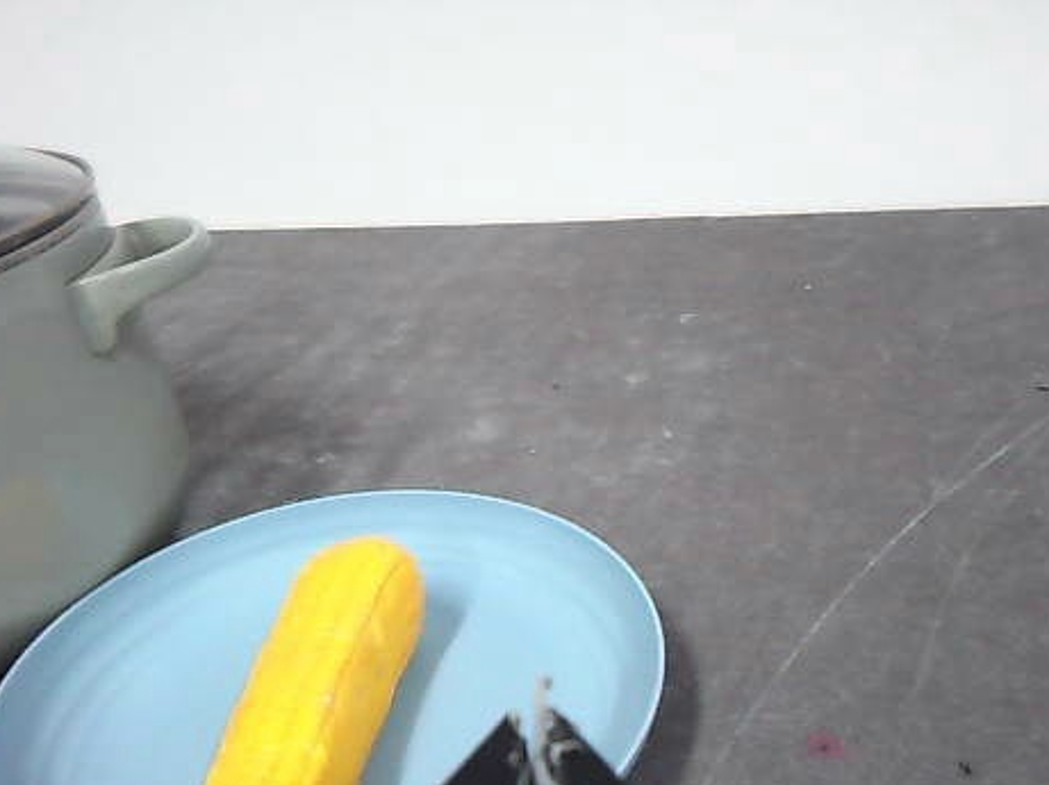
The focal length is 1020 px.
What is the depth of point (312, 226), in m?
0.79
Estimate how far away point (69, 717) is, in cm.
31.8
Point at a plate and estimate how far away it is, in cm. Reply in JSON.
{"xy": [563, 601], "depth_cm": 35.1}
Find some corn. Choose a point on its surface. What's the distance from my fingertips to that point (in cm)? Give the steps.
Where the fingertips would meet: at (533, 738), depth ≈ 13.4 cm
Corn: at (315, 706), depth ≈ 27.3 cm
Ahead = object depth − fingertip depth = 27.3 − 13.4 = 13.9 cm
Right of the fingertips ≈ -5.8 cm
Down from the fingertips ≈ 1.8 cm
Straight-line distance = √(ahead² + right² + down²) = √(13.9² + (-5.8)² + 1.8²) = 15.2 cm
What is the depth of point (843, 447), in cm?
43.9
